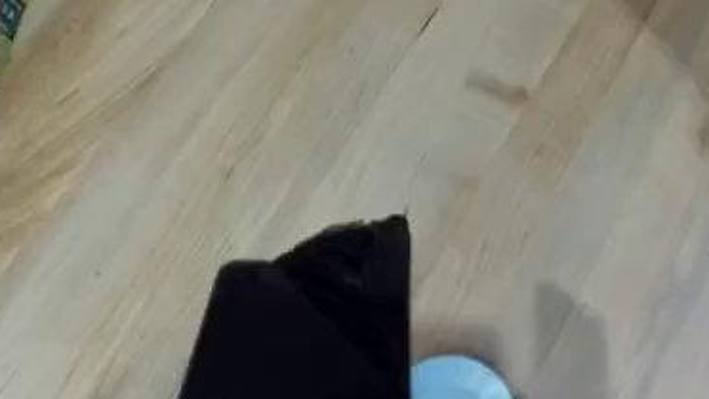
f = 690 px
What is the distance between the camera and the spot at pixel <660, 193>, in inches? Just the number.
17.9

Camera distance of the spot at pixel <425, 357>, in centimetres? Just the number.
43.4

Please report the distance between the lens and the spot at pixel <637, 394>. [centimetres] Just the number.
42.4

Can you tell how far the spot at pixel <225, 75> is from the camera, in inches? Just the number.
19.2

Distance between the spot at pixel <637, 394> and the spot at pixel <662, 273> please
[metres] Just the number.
0.079

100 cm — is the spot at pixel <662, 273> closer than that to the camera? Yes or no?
yes

